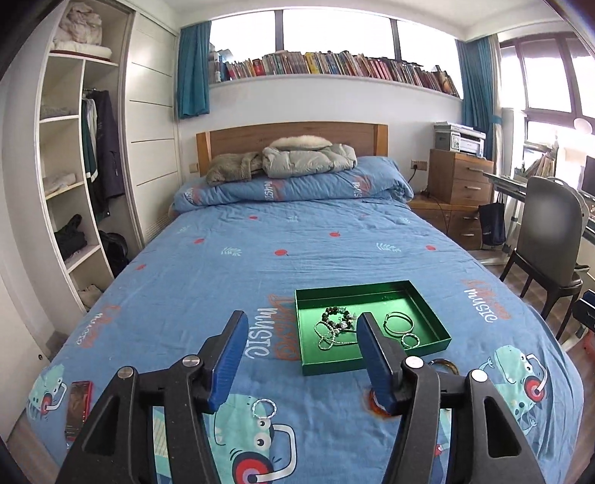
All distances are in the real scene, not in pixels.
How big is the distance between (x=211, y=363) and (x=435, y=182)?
2.187 metres

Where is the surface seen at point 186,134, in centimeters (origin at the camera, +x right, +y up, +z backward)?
(-96.0, 94.0, -172.2)

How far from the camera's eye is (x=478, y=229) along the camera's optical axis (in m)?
1.638

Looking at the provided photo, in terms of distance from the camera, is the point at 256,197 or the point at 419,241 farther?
the point at 256,197

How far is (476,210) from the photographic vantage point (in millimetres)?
1566

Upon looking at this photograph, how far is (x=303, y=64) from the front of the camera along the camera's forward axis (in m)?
1.525

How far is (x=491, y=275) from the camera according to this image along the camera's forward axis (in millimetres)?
607

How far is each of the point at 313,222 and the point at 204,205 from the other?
29.53 inches

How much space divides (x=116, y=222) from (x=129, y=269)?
2.650ft

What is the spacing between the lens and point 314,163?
4.486 ft

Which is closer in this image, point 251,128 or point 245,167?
point 245,167

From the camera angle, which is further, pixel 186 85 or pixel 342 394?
pixel 186 85

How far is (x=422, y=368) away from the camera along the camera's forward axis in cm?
6.4

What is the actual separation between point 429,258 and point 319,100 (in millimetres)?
1532

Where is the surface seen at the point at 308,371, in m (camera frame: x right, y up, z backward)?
(0.017, -0.218, -0.354)

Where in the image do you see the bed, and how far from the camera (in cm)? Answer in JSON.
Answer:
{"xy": [297, 238], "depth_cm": 90.4}

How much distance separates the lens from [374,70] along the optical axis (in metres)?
1.513

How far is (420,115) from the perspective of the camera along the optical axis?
164.8cm
